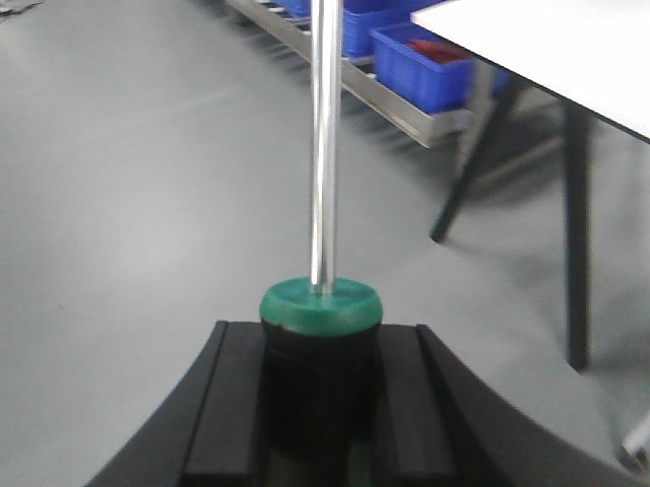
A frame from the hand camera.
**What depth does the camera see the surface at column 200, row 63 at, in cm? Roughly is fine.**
271cm.

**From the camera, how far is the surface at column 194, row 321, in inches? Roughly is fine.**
58in.

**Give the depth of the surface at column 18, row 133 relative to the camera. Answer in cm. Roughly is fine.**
229cm.

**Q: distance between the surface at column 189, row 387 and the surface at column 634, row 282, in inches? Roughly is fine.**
64in.

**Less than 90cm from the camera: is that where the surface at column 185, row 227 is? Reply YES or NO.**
NO.

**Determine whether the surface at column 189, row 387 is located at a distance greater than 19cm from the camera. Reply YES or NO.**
NO.

